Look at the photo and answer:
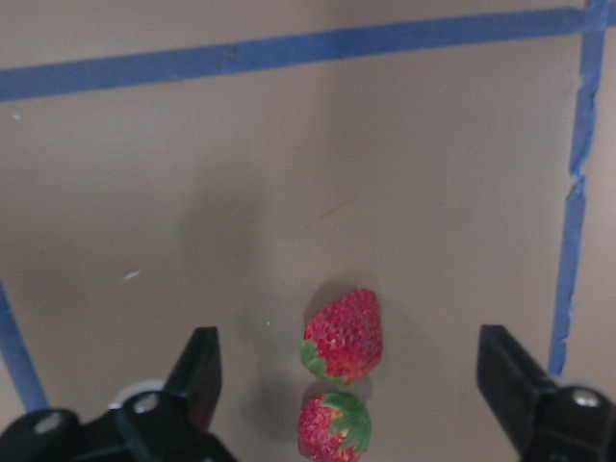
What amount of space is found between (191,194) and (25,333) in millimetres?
84

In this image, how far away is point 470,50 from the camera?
6.48 inches

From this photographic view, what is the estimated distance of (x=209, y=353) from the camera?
131 mm

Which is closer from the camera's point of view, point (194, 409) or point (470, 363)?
point (194, 409)

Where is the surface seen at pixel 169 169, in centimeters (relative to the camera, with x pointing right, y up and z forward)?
(-5.2, 2.1, 16.0)

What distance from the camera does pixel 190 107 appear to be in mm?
154

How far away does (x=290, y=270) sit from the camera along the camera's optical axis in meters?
0.18

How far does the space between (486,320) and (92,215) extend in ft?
0.56

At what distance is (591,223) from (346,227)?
0.11 metres

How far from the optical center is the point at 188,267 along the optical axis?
17.3 cm

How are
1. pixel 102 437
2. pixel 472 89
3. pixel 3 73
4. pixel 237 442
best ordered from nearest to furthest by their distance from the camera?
pixel 102 437, pixel 3 73, pixel 472 89, pixel 237 442

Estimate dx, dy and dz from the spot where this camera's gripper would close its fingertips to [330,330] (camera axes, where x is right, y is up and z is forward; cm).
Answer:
(-0.6, 0.1, 0.8)

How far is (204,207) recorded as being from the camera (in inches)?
6.57

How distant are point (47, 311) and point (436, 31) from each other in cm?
17.7

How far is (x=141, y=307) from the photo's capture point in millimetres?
176

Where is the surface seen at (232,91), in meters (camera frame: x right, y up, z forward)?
(-0.029, 0.048, 0.155)

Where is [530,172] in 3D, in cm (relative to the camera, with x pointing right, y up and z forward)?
(8.9, 2.4, 18.6)

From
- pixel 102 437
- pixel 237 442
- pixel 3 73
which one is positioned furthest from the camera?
pixel 237 442

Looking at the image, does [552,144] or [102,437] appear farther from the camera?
[552,144]

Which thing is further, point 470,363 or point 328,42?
point 470,363

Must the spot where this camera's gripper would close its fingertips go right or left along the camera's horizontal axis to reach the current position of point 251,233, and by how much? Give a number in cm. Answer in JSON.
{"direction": "left", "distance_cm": 3.6}

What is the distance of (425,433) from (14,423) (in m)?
0.19

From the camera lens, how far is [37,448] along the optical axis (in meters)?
0.09

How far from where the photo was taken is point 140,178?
15.9cm

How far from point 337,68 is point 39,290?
13.6cm

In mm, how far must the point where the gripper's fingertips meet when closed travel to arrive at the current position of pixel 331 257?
36

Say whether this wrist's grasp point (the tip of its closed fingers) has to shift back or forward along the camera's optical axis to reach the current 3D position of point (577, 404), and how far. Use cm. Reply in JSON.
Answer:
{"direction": "back", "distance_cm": 6.2}
